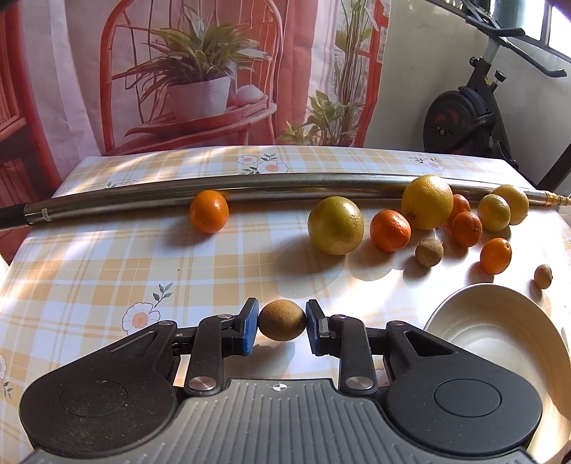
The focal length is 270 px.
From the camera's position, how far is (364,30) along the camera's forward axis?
0.617 m

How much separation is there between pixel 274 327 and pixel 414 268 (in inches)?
6.00

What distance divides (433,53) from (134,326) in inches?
64.76

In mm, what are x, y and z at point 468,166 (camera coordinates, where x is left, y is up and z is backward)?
(-355, 142, -399)

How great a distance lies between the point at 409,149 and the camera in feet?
4.604

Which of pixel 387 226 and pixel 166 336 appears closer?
pixel 166 336

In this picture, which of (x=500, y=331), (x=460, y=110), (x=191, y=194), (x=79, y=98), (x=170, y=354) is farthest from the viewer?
(x=460, y=110)

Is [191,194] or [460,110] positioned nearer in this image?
[191,194]

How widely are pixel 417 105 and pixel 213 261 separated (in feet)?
4.954

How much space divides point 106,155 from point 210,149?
0.238 meters

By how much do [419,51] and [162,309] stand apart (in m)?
1.563

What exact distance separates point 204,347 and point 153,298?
13.0cm

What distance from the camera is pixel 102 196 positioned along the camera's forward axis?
236 mm

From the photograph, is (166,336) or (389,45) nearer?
(166,336)

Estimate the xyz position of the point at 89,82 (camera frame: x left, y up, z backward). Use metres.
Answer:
(0.324, 0.269, -0.303)

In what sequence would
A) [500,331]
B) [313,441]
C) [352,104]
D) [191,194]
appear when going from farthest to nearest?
[352,104] → [191,194] → [500,331] → [313,441]

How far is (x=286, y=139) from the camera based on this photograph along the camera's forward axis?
73.1 cm

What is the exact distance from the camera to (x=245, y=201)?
26.2 centimetres

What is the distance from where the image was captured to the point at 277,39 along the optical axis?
1.606 feet

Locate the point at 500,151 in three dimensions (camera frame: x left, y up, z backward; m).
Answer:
(-0.724, 0.296, -0.614)

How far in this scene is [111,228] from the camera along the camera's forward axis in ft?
0.771

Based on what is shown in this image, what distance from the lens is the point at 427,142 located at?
1220mm

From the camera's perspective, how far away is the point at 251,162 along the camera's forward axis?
13.18 inches
